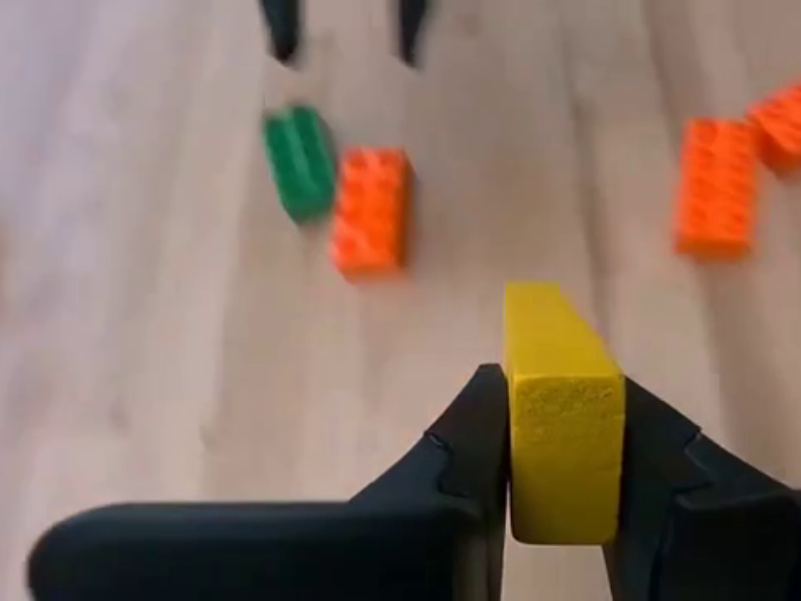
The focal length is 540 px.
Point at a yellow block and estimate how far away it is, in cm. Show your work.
Location: (563, 409)
Opposite edges: (509, 414), (624, 414)
Apparent size = 624 - 509 = 115 px
Actual size ≈ 1.6 cm
Distance = focal length * actual size / apparent size = 540 * 1.6 / 115 = 7.5 cm
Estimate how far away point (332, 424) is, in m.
0.249
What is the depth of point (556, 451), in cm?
7.5
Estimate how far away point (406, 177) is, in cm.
28.0
